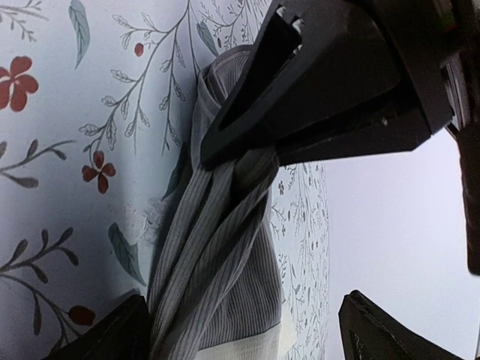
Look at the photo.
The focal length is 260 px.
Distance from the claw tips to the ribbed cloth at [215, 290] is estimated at 0.8in.
